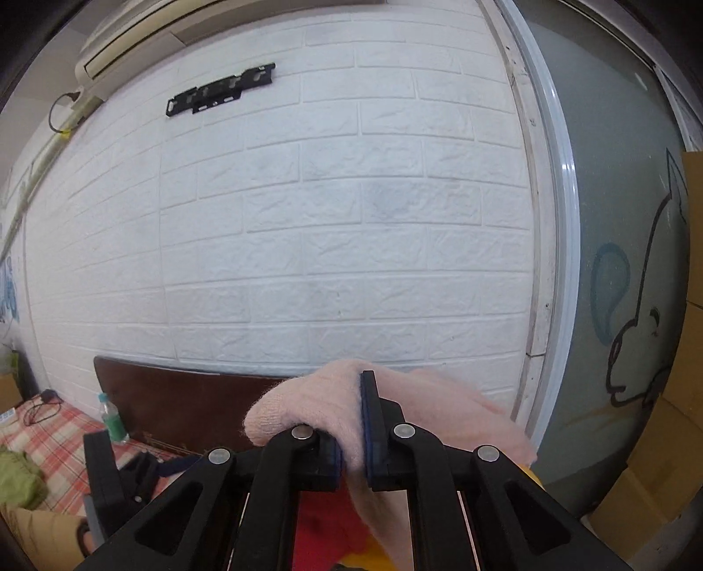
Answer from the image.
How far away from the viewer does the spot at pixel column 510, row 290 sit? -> 42.4 centimetres
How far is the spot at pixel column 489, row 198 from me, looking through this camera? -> 38.7 centimetres
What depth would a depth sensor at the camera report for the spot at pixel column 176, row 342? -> 47.8 centimetres
